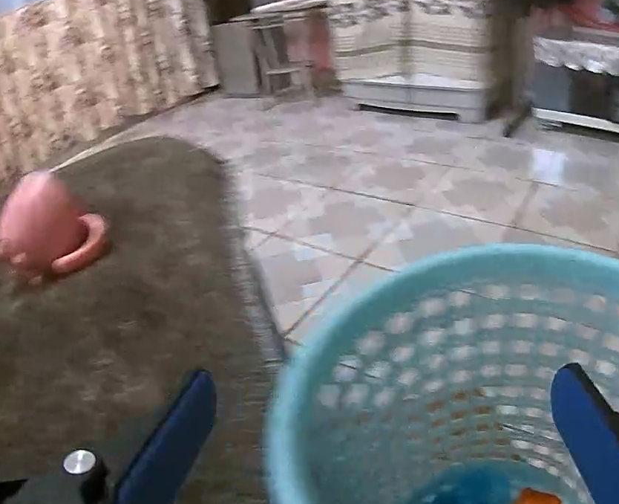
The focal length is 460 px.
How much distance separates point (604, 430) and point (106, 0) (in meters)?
2.91

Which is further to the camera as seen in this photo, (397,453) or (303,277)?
(303,277)

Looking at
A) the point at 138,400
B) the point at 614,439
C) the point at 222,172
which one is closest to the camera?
the point at 614,439

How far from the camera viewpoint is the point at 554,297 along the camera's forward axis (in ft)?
0.88

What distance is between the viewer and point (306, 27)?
7.982ft

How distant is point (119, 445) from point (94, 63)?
9.256 ft

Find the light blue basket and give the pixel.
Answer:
[321, 495]

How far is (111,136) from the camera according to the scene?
8.461ft

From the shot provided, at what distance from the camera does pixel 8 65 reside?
194.0 centimetres

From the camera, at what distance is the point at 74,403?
0.712ft

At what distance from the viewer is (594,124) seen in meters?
1.52

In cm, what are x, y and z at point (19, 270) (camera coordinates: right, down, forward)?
(-23.0, 1.6, 30.8)

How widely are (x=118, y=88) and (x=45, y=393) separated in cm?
272.5

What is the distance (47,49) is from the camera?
6.833 feet

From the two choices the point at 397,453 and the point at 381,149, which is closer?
the point at 397,453

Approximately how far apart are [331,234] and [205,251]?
3.100 feet

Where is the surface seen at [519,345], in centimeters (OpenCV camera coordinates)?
(14.6, 6.7, 29.4)

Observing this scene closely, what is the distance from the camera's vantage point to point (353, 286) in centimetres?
106.4
